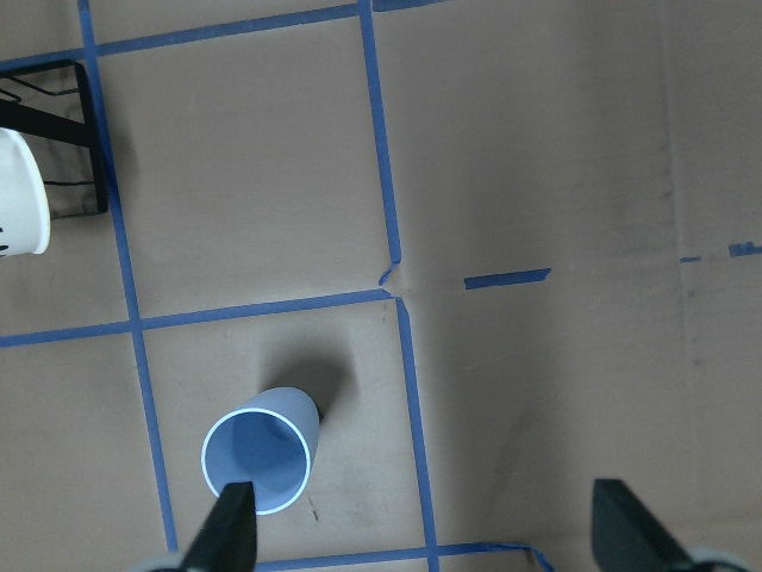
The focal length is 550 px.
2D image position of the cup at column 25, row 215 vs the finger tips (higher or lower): higher
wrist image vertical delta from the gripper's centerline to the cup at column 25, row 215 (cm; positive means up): 8.4
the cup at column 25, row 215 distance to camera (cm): 37.6
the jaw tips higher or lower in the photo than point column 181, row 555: higher
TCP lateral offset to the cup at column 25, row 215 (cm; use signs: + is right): -25.8
